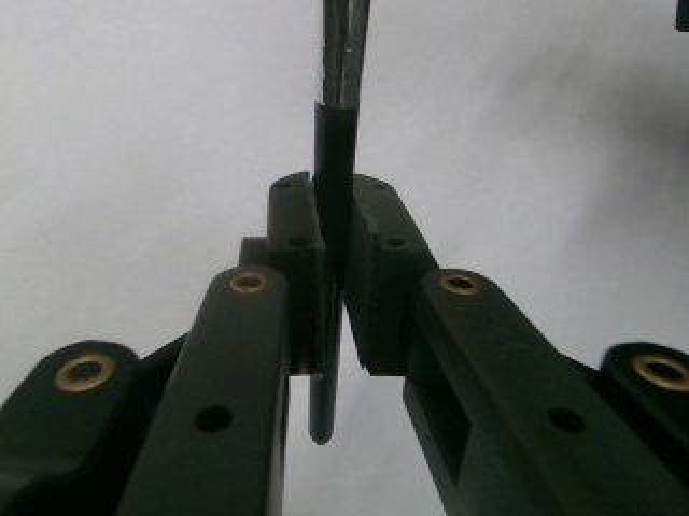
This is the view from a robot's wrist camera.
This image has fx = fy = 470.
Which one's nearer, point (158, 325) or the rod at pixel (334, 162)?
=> The rod at pixel (334, 162).
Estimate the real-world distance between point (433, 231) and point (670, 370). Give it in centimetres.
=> 16.2 centimetres.
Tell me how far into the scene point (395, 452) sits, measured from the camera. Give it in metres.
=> 0.173 metres.
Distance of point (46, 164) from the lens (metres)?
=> 0.205 metres.
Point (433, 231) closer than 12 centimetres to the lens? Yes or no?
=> No.
